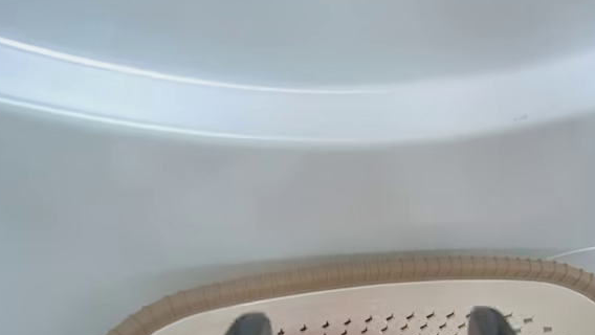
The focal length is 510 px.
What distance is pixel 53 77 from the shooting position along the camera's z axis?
0.187 meters

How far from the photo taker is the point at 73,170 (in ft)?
0.673

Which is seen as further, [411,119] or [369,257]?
[369,257]

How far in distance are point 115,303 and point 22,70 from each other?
163mm

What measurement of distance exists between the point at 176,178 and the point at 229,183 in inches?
0.80

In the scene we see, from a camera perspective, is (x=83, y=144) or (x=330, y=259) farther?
(x=330, y=259)

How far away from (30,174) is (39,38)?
0.053 meters

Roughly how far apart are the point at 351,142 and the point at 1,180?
0.420 feet

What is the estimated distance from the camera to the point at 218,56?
0.188m

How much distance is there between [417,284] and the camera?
281 mm

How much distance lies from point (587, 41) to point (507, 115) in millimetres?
38

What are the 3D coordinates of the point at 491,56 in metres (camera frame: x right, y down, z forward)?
(0.072, -0.041, 0.192)

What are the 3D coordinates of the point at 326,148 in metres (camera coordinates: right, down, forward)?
(0.012, -0.007, 0.205)

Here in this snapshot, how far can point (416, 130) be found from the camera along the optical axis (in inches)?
7.97

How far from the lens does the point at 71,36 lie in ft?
0.585

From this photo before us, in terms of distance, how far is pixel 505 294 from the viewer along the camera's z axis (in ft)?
0.887

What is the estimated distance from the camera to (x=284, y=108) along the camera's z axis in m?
0.202

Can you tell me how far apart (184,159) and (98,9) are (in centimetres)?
5.7

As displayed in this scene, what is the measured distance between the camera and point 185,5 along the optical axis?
174 millimetres

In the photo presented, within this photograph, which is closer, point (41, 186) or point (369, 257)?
point (41, 186)

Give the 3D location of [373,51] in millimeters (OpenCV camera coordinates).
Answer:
(27, -40, 191)
